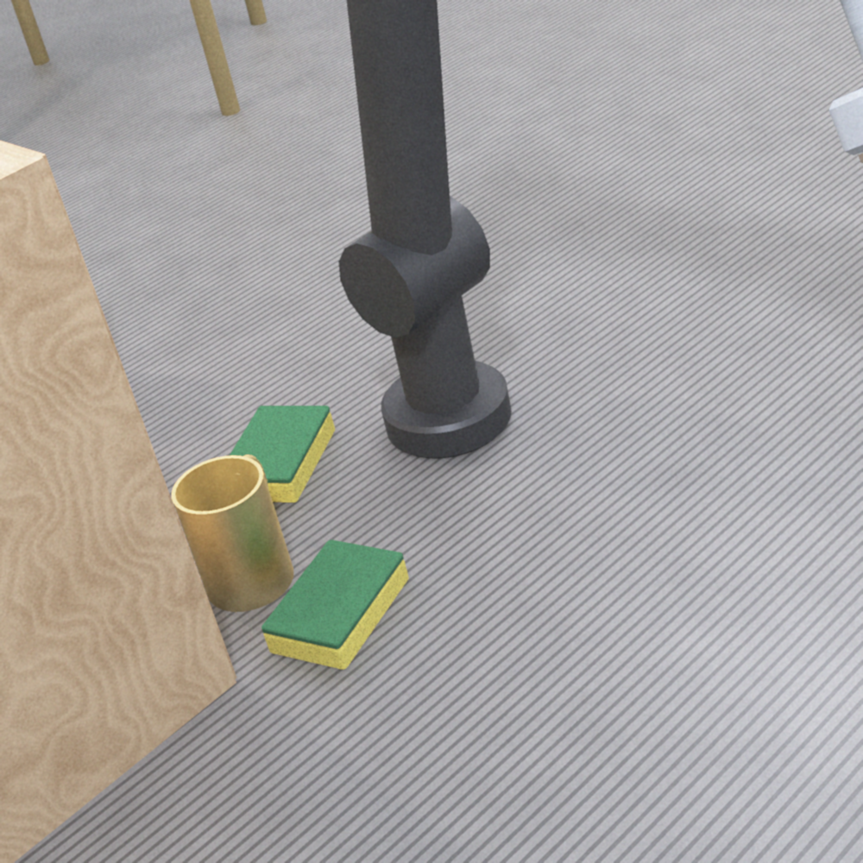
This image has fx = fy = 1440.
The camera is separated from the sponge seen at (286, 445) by 131.2 centimeters.
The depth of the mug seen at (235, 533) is 113.3 centimeters.
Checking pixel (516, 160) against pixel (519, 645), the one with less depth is pixel (519, 645).
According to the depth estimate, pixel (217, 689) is 109.8 centimeters from the camera.
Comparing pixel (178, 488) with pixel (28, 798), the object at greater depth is pixel (178, 488).
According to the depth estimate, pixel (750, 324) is 138.5 centimeters from the camera.
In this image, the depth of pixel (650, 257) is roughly 152.5 centimeters.
